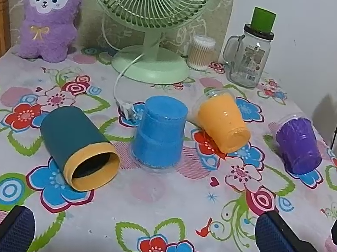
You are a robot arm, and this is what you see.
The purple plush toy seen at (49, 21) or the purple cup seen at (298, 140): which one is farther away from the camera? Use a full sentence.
Measured from the camera, the farther of the purple plush toy seen at (49, 21) and the purple cup seen at (298, 140) is the purple plush toy.
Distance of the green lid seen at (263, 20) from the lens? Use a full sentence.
Seen from the camera, the green lid seen at (263, 20) lies at a depth of 50.5 centimetres.
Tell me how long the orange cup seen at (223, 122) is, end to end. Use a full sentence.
Physically, the orange cup seen at (223, 122) is about 9.0 centimetres in length.
